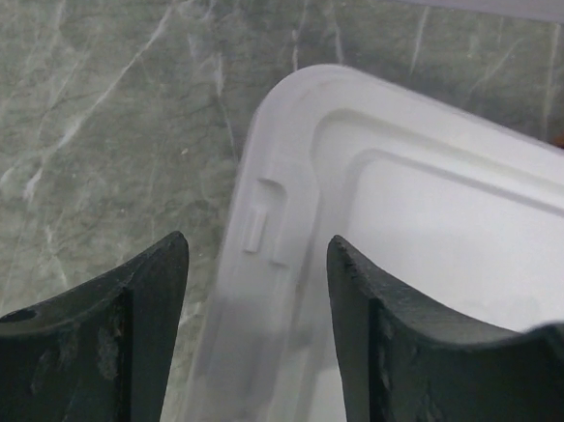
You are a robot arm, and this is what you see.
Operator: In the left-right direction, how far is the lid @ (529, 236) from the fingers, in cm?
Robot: My estimate is 11.3 cm to the right.
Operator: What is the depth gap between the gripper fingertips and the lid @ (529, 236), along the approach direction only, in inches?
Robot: Approximately 0.6 in.
